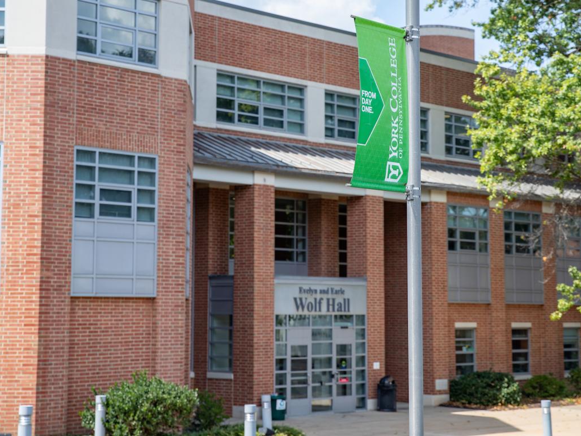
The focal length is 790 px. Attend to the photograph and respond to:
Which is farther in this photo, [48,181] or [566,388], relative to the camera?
[566,388]

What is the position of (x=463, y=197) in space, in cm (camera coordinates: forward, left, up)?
(2620, -574, 67)

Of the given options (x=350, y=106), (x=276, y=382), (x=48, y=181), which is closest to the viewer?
(x=48, y=181)

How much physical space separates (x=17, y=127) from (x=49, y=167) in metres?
0.97

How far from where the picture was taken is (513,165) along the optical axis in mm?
20969

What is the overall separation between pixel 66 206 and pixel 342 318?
10112mm

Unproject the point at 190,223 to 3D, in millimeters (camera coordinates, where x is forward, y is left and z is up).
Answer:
(19406, 2443, -132)

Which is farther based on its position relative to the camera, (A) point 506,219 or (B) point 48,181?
(A) point 506,219

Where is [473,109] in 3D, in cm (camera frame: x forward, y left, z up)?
(2942, -681, 402)

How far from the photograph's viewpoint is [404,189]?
872cm

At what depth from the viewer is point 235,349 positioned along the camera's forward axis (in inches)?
840

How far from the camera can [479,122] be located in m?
21.3

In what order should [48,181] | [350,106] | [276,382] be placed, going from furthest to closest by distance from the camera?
[350,106] > [276,382] > [48,181]

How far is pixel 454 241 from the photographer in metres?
26.0

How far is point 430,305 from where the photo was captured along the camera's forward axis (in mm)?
25078

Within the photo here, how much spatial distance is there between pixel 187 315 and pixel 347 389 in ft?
21.0

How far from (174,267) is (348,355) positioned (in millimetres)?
7960

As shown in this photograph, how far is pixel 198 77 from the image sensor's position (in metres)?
22.8

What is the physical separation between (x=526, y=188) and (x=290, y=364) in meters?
11.6

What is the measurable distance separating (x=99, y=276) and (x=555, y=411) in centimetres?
1436

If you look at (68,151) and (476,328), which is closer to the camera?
(68,151)

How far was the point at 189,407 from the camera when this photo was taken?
14766 mm

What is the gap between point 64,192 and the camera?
50.5 ft
